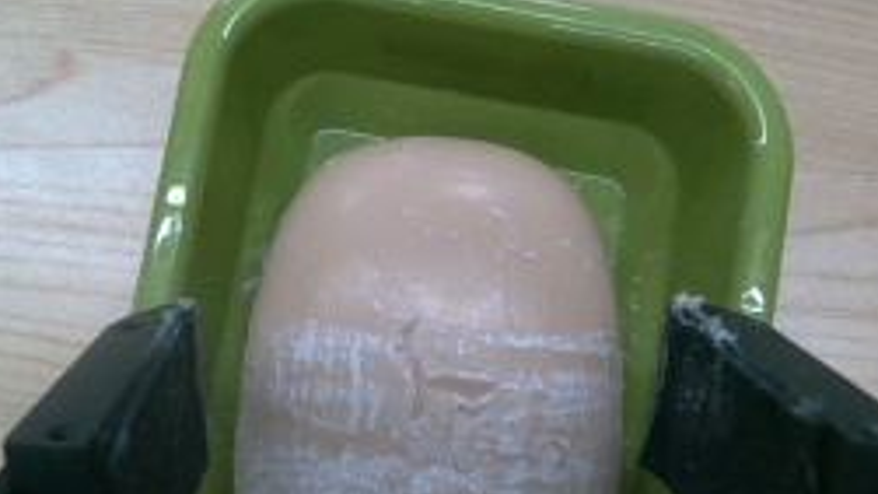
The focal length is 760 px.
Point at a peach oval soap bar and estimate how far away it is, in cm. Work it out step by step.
Pixel: (428, 439)
Edge pixels: (236, 439), (620, 439)
Span in the image = 620 - 236 = 384 px
Actual span ≈ 4.7 cm
Depth = focal length × actual span / span in the image = 760 × 4.7 / 384 = 9.3 cm
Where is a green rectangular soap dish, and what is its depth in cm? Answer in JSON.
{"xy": [697, 106], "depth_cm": 11.2}
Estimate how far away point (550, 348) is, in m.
0.091
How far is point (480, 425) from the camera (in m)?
0.090
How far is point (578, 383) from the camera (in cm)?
9.1
